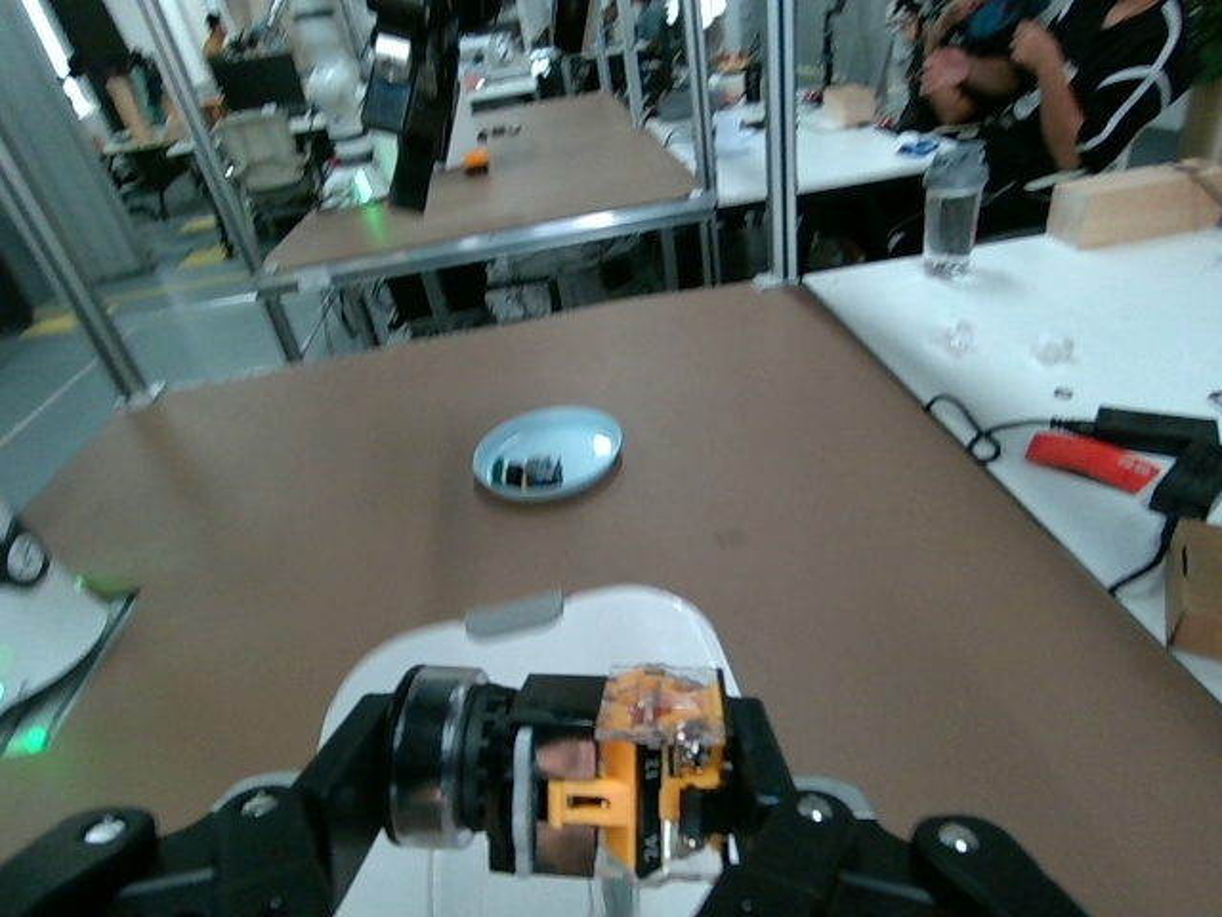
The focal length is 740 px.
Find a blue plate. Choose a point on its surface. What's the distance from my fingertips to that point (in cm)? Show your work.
Where the fingertips would meet: pixel (566, 730), depth ≈ 16.4 cm
Blue plate: pixel (583, 438), depth ≈ 94.3 cm
Forward = object depth - fingertip depth = 94.3 - 16.4 = 77.9 cm
Right of the fingertips ≈ -3.0 cm
Down from the fingertips ≈ -8.9 cm
Straight-line distance = √(forward² + right² + down²) = √(77.9² + (-3.0)² + (-8.9)²) = 78.5 cm
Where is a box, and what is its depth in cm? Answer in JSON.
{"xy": [1194, 562], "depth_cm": 59.5}
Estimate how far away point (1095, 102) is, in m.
1.81
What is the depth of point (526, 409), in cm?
104.8
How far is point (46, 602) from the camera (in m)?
0.69
